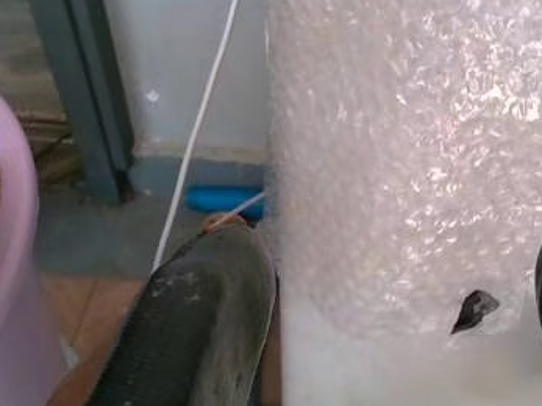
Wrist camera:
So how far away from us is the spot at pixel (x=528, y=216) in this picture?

28.6 centimeters.

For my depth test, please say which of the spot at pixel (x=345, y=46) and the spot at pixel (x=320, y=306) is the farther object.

The spot at pixel (x=320, y=306).

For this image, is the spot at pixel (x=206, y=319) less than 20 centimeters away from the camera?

Yes.

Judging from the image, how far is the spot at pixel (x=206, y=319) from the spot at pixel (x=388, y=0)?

21.4 centimeters.

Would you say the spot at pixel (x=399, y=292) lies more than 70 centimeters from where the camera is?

No.

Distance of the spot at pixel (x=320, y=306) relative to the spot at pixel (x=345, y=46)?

17.3 centimeters.

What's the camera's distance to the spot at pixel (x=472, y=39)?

24.9 centimeters.

